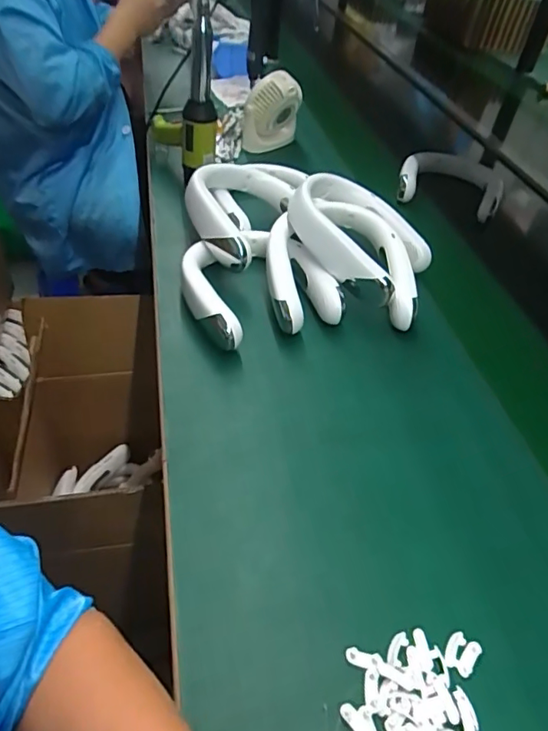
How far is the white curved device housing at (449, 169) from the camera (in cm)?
105.4
